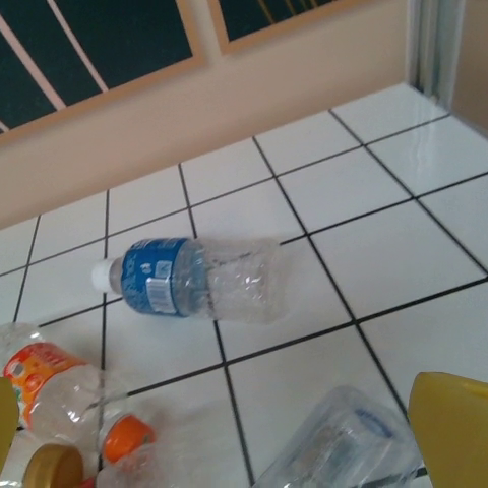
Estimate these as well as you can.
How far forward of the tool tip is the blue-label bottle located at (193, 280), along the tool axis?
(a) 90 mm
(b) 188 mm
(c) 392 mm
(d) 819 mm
(b)
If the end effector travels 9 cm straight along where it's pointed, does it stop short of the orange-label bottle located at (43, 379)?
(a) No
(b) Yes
(b)
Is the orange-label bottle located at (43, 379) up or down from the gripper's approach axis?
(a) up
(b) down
(b)
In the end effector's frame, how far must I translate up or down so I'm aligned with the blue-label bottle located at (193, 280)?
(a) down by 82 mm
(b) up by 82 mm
(a)
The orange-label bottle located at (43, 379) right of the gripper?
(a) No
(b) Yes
(a)
